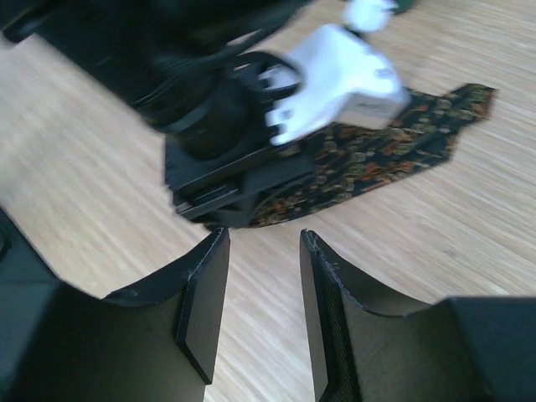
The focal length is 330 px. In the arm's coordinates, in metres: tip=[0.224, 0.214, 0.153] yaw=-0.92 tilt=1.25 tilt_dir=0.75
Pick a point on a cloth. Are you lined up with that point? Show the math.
Cloth: pixel (360, 159)
Where the gripper would land if lowered vertically: (314, 277)
Offset right in the picture ≈ 0.047 m
Offset up in the picture ≈ 0.096 m
Picture right, in the arm's axes = (cos(yaw), sin(yaw)) = (cos(-0.92), sin(-0.92)) = (0.606, -0.796)
Picture up, in the arm's axes = (-sin(yaw), cos(yaw)) = (0.796, 0.606)
Move = offset right · picture right + offset up · picture up = 0.047 · (0.606, -0.796) + 0.096 · (0.796, 0.606) = (0.105, 0.021) m
Target = tip + move = (0.224, 0.214) + (0.105, 0.021) = (0.329, 0.235) m
Distance to move = √(0.105² + 0.021²) = 0.107 m
Lined up (within 0.02 m)? 0.107 ≥ 0.02, so no
